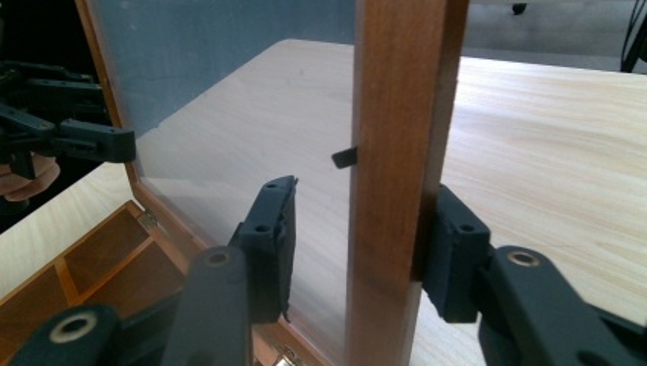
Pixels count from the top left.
Prompt: Judge whether point <472, 136> lies more than 20 cm away from the camera. Return a boolean.
Response: True

Prompt: How much distance separates the camera from point <202, 269>? (in centimeters)
Response: Approx. 6.4 cm.

Prompt: How far does point <443, 87> lie from the point of view of this shot? (in centimeters)
Response: Approx. 6.3 cm.

